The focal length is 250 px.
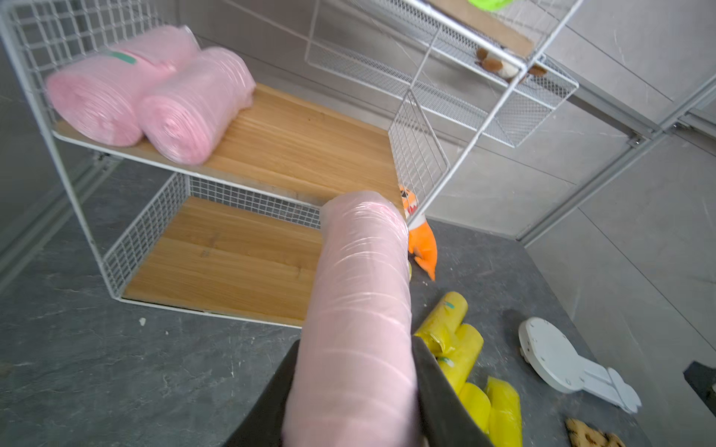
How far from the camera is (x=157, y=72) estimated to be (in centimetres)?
20.2

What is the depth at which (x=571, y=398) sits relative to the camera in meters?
0.51

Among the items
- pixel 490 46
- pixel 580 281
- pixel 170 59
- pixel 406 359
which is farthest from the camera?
pixel 580 281

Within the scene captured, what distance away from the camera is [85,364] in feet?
0.93

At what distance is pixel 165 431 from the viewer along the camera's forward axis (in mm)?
272

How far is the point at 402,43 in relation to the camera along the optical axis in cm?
47.0

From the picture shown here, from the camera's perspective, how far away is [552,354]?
49.8 cm

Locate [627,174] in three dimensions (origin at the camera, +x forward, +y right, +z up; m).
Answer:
(0.685, 0.740, 0.101)

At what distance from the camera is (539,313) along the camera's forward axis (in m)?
0.65

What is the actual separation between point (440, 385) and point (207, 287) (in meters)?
0.40

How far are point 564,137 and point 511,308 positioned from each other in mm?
433

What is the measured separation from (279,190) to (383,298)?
166 mm

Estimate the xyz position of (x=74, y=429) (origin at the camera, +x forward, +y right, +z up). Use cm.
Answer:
(25.0, -28.2, -20.2)

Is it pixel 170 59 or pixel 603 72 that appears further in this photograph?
pixel 603 72

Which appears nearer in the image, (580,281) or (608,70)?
(608,70)

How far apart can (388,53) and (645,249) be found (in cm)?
77.6

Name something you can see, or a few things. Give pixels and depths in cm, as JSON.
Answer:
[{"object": "bare bottom board", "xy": [224, 259], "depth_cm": 41.0}]

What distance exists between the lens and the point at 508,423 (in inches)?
14.71
